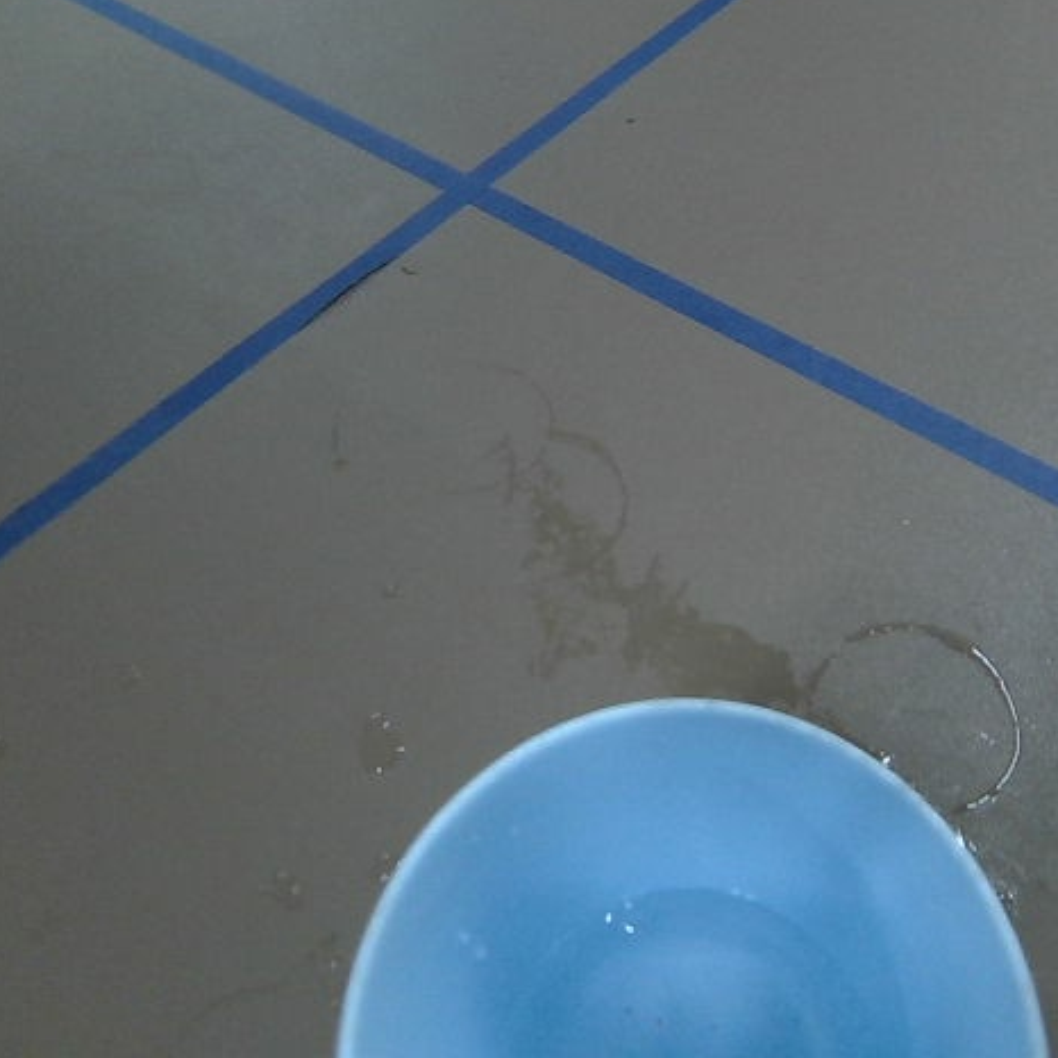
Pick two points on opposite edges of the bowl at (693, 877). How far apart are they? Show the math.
Actual size ≈ 7.8 cm
Edges: (396, 878), (984, 878)
Size in pixels = 984 − 396 = 588 px
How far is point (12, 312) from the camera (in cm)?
31.0
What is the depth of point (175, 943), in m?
0.20
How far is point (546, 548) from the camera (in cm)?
25.3
